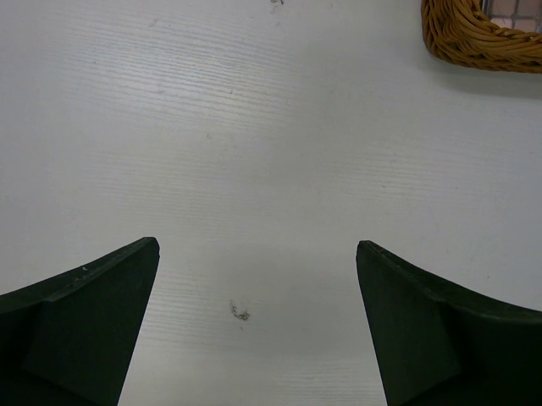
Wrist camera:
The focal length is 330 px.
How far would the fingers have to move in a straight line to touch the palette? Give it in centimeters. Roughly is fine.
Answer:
I'd put it at 29 cm.
